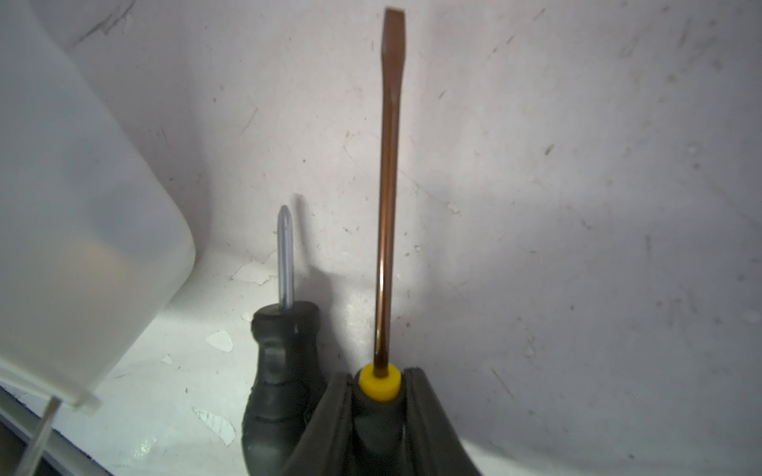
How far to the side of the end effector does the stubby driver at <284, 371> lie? left by 1.4in
